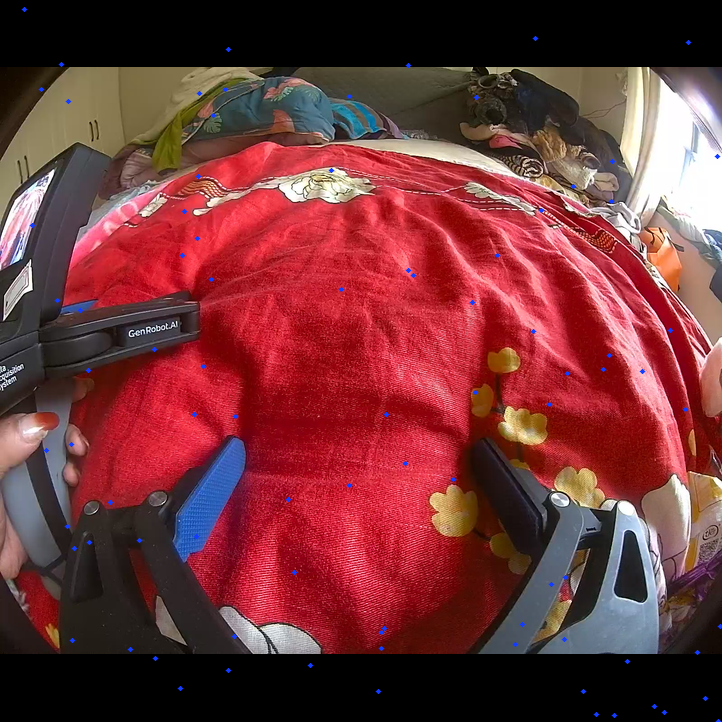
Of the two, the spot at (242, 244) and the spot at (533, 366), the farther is the spot at (242, 244).
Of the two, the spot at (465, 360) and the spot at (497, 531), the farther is the spot at (465, 360).
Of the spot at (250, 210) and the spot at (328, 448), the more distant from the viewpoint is the spot at (250, 210).
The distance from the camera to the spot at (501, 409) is ten centimetres.
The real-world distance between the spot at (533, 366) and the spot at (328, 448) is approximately ten centimetres.
